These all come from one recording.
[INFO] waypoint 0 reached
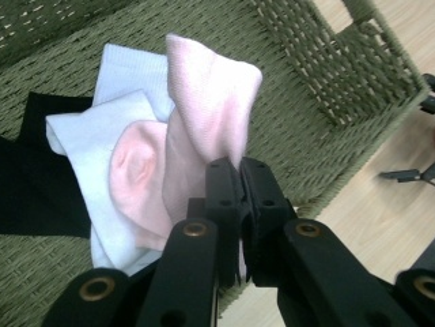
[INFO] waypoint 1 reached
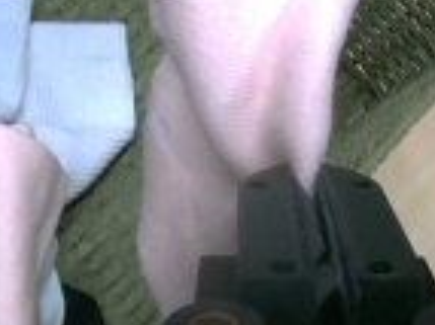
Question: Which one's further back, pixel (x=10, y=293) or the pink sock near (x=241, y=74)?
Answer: pixel (x=10, y=293)

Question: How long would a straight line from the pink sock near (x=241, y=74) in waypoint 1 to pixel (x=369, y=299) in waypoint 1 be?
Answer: approximately 2.2 inches

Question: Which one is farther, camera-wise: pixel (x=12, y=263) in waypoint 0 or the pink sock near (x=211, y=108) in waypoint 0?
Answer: pixel (x=12, y=263) in waypoint 0

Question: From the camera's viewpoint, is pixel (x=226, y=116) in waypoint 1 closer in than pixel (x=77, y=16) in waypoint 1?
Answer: yes

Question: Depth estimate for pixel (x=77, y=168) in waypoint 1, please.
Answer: approximately 12.4 inches

